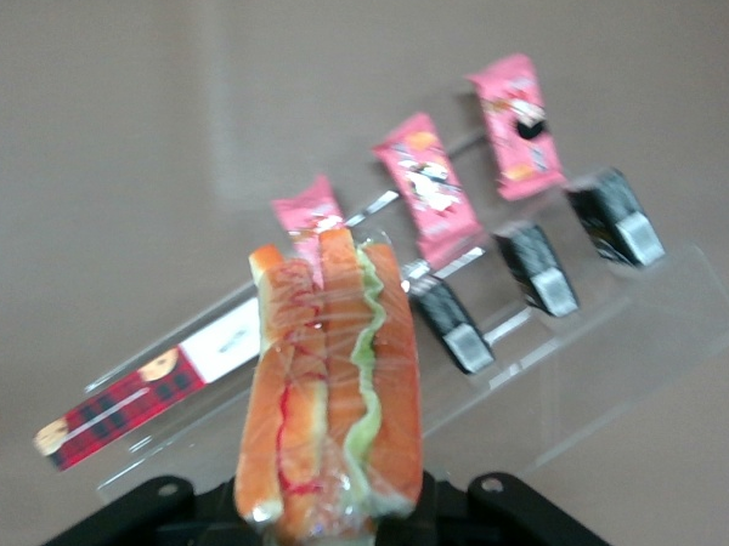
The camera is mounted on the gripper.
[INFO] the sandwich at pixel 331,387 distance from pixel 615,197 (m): 0.308
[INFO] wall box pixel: not in the image
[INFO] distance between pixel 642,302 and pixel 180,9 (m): 0.561
